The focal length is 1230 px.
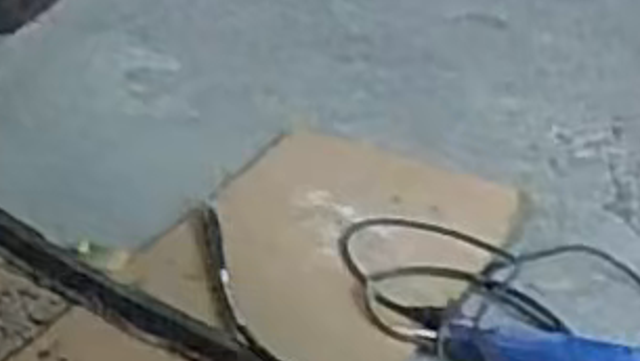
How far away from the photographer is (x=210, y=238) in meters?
1.296

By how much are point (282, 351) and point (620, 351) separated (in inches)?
11.80

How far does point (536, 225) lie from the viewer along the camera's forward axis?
132.7 centimetres

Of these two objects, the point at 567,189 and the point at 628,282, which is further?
the point at 567,189

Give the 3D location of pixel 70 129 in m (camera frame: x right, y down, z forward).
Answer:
(-0.326, -0.067, 1.613)

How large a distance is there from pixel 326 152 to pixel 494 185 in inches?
8.03

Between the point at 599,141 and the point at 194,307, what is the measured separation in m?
0.582

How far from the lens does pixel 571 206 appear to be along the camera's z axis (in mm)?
1370

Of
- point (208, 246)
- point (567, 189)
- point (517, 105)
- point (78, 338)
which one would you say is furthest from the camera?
point (517, 105)

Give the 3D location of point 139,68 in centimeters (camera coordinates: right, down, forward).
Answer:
(-24.0, -14.9, 164.3)

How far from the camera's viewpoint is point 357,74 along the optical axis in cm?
167.1

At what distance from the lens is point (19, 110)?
1594 mm

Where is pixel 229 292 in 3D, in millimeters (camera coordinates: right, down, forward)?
(-87, 108, 1185)

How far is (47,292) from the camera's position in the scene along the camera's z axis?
1201 mm

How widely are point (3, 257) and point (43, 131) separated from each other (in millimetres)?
384

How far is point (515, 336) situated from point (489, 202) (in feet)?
0.939

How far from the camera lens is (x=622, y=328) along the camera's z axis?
1.200 m

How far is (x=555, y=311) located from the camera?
47.64 inches

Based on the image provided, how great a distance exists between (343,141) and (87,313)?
0.444 m

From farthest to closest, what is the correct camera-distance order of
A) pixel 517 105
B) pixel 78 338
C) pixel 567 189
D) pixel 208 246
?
pixel 517 105 → pixel 567 189 → pixel 208 246 → pixel 78 338

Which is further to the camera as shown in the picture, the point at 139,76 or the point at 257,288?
the point at 139,76

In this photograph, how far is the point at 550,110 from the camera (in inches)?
62.18

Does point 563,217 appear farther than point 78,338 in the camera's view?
Yes
